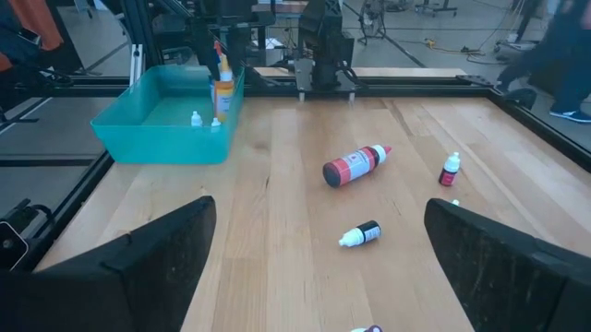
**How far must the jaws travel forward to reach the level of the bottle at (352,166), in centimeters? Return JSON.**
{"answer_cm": 27.7}

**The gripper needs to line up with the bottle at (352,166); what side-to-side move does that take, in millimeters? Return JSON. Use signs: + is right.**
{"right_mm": 67}

